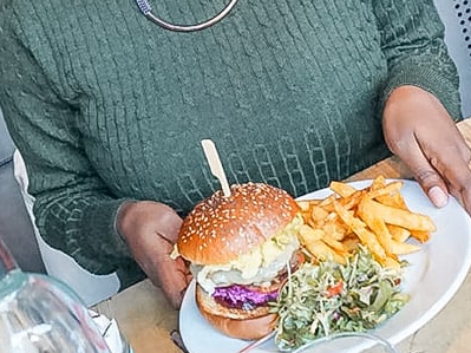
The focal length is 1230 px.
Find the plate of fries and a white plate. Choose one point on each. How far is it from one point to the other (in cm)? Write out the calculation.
Plate of fries: at (342, 235), depth ≈ 106.1 cm
White plate: at (416, 281), depth ≈ 100.9 cm
Offset in the image plane ≈ 6.3 cm
Depth offset = 106.1 - 100.9 = 5.2 cm
Straight-line distance = √(offset in the image plane² + depth offset²) = √(6.3² + 5.2²) = 8.2 cm
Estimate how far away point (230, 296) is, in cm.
105.4
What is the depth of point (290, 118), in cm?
132.7
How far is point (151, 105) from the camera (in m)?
1.325
